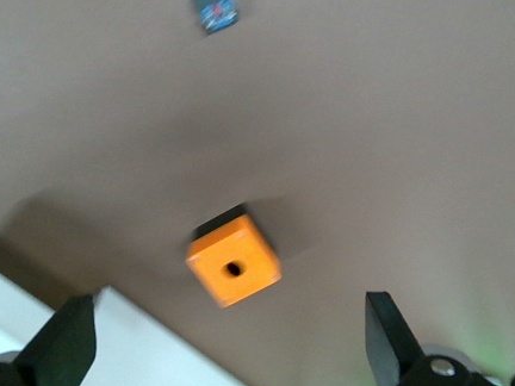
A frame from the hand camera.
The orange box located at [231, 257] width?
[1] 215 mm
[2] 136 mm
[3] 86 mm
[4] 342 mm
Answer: [3]
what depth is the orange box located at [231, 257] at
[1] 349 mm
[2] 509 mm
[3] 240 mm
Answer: [2]
